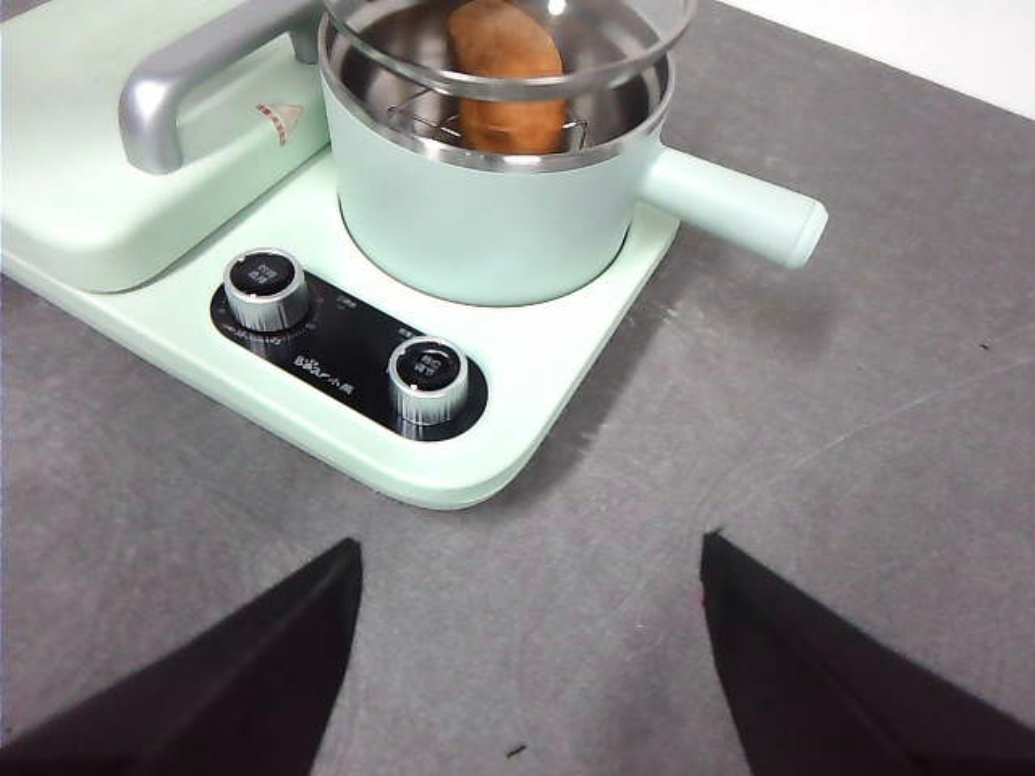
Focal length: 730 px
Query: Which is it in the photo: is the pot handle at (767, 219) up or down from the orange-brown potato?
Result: Down.
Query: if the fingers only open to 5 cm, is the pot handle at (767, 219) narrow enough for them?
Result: Yes.
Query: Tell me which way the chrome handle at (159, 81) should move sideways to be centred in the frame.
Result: Right.
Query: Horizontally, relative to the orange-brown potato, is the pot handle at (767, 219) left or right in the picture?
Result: Right.
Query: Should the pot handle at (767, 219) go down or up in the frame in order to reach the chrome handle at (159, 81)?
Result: Up.
